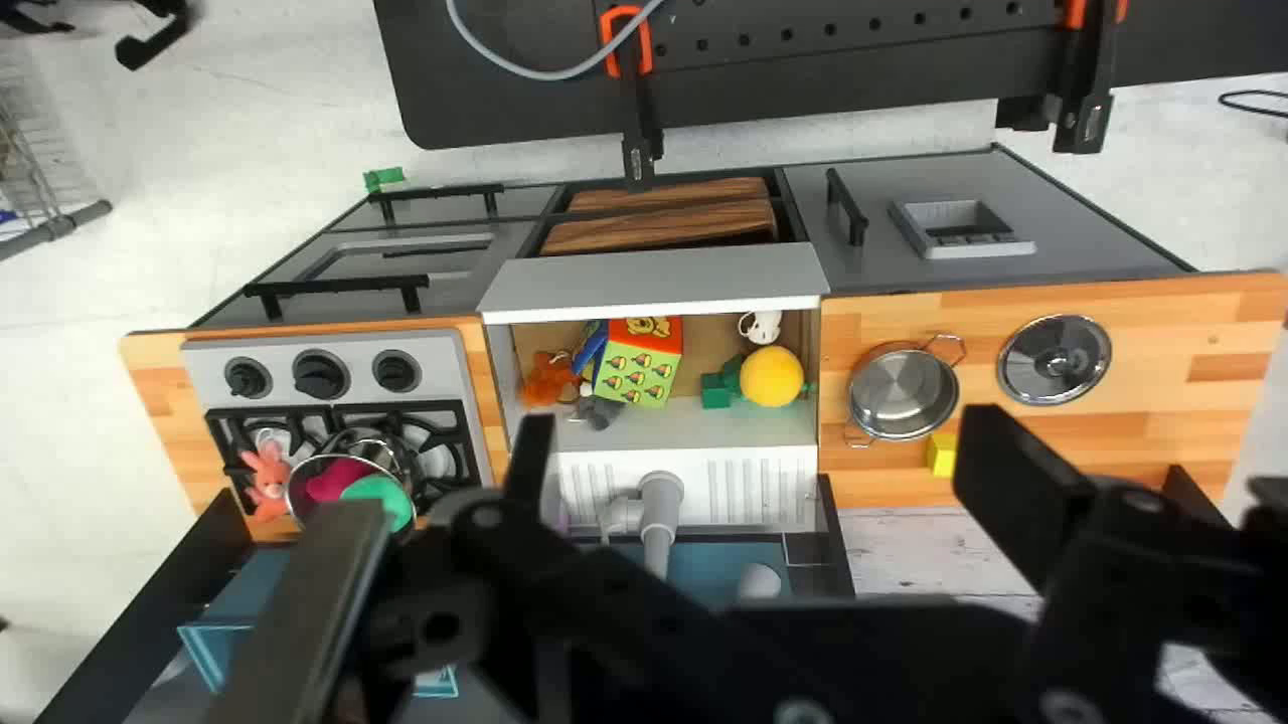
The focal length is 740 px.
### Judging by true size rather than image size, which is smaller: the metal lid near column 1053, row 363 or the yellow ball?
[a] the metal lid
[b] the yellow ball
b

### Getting the yellow ball to the metal lid means moving it which way on screen, right or left?
[a] left
[b] right
b

### Assess: is the silver pot near column 906, row 390 too wide for a finger spread of 8 centimetres?
[a] No
[b] Yes
b

### Does the silver pot near column 906, row 390 need to be pushed right or left to be horizontally centred in the photo?
[a] right
[b] left
b

